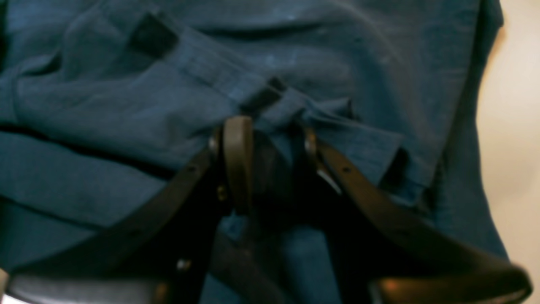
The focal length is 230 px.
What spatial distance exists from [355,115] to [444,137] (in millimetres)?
39

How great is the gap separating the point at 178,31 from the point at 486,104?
15.8 cm

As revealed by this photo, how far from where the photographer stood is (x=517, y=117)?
115 millimetres

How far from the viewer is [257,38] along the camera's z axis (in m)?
0.115

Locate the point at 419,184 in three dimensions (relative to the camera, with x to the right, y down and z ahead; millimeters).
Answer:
(64, 14, 99)

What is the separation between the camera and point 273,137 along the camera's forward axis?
106 mm

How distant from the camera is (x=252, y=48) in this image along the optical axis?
0.377 ft

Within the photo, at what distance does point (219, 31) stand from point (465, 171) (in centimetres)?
13.5

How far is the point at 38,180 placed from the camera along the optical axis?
0.352ft

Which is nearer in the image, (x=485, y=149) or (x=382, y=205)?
(x=382, y=205)

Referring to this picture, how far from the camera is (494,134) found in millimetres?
114

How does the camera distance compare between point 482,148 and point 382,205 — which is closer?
point 382,205

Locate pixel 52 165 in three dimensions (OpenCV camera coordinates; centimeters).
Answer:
(-10.4, 0.6, 10.9)

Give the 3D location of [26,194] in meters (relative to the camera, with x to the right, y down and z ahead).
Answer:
(-0.114, 0.020, 0.106)

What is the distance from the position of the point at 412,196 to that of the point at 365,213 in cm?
5.4

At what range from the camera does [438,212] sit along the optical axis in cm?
10.2

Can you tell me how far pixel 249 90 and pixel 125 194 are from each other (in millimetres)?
74

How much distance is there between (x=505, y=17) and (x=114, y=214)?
0.736ft

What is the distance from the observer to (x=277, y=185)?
100mm

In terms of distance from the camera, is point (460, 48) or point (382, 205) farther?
point (460, 48)

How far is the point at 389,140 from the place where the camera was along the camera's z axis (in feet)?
0.330
